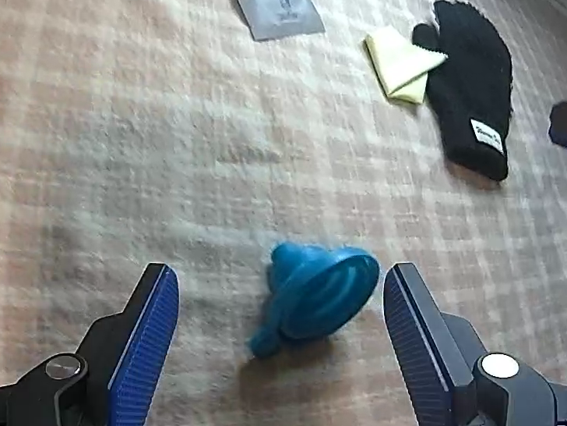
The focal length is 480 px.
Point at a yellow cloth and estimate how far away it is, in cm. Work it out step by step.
Pixel: (400, 65)
Opposite edges: (364, 50), (426, 83)
Span in the image = √((426 - 364)² + (83 - 50)²) = 70 px
Actual span ≈ 6.0 cm
Depth = focal length · actual span / span in the image = 480 · 6.0 / 70 = 41.1 cm
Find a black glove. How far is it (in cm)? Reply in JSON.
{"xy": [474, 92], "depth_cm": 41.1}
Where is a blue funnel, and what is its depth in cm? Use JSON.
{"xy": [318, 295], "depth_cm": 22.2}
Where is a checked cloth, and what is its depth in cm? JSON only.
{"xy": [104, 115], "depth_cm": 24.3}
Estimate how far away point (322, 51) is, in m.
0.359
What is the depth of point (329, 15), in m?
0.387
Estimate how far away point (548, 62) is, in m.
0.644
